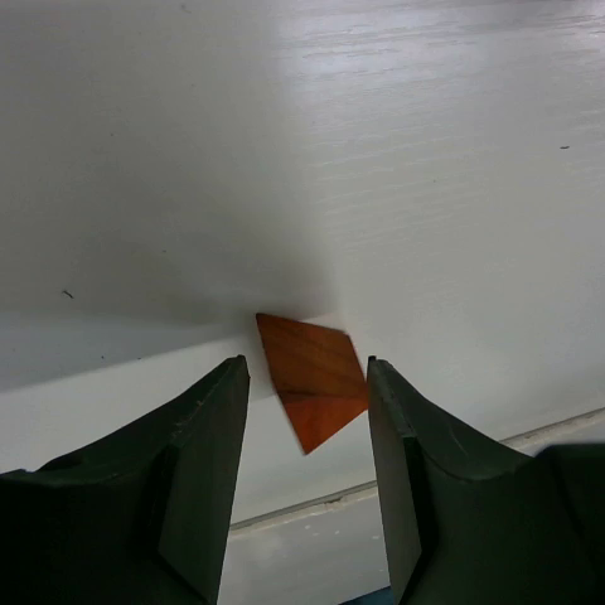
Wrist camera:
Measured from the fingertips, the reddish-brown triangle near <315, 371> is 0.4 cm away.
